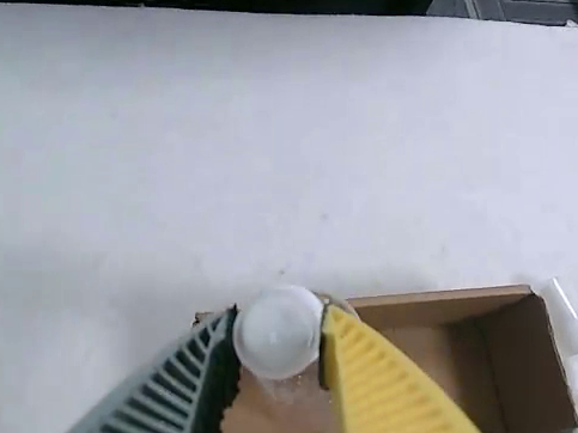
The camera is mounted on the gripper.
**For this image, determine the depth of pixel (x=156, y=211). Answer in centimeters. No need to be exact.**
29 centimeters

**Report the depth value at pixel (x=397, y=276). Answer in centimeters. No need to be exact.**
28 centimeters

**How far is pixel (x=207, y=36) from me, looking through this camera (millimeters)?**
332 millimeters

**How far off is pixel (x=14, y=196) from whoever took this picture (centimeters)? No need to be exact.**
28 centimeters

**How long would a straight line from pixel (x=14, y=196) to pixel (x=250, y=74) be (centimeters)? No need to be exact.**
15 centimeters

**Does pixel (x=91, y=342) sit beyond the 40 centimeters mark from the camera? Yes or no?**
no

